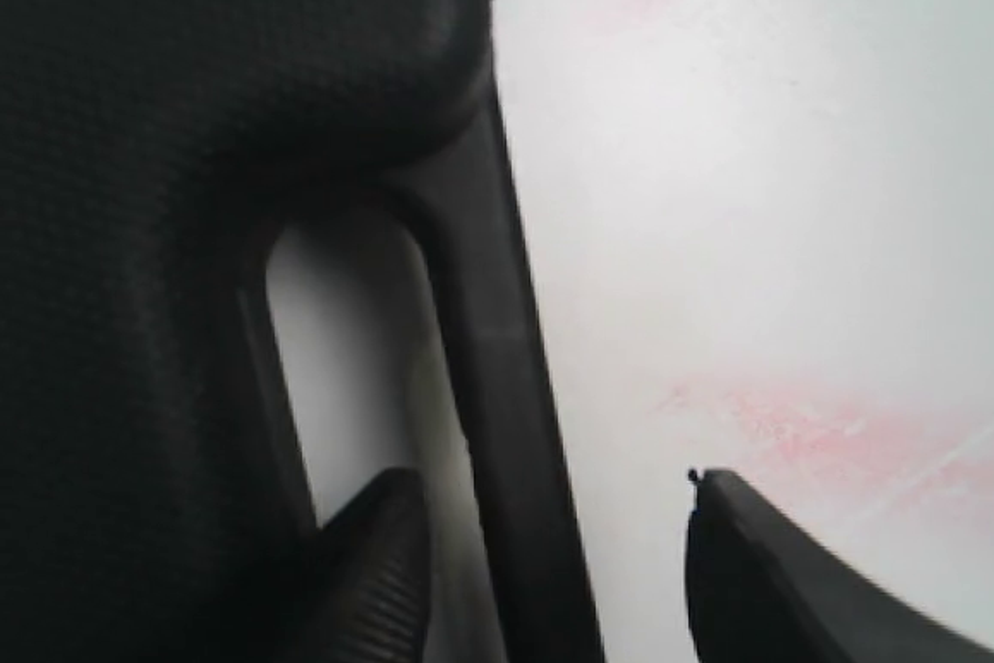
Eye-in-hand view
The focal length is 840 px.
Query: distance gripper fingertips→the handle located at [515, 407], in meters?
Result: roughly 0.025 m
